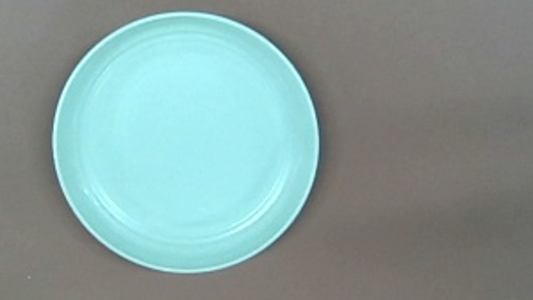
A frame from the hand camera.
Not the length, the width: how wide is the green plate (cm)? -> Around 20 cm, I'd say.
